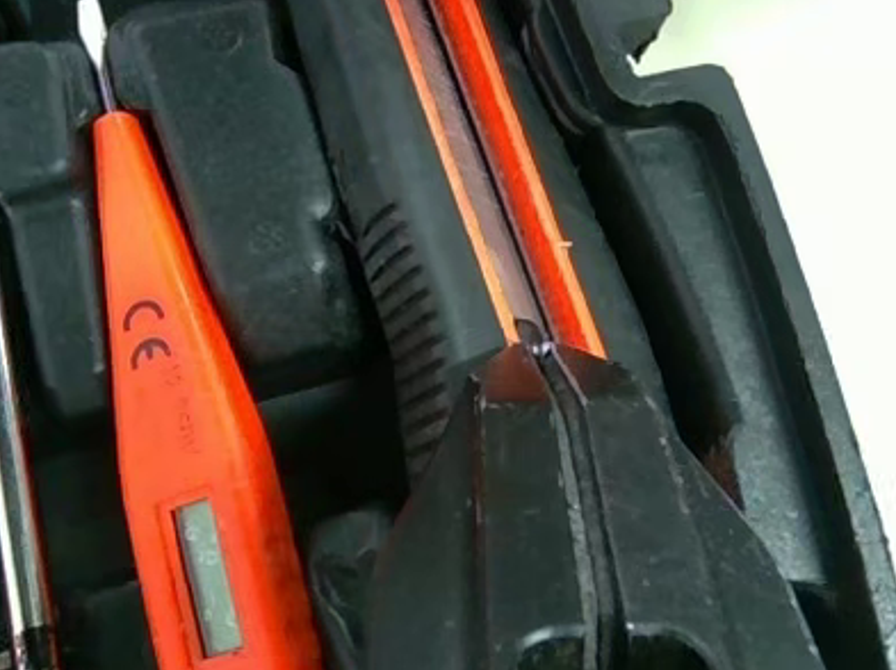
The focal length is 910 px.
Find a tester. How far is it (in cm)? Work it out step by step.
Pixel: (183, 534)
Edge pixels: (119, 438), (255, 409)
Apparent size = sqrt((255 - 119)^2 + (438 - 409)^2) = 139 px
Real size: about 1.6 cm
Depth = focal length * real size / apparent size = 910 * 1.6 / 139 = 10.5 cm
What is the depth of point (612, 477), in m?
0.068
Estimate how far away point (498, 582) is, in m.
0.060
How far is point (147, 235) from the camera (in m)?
0.112
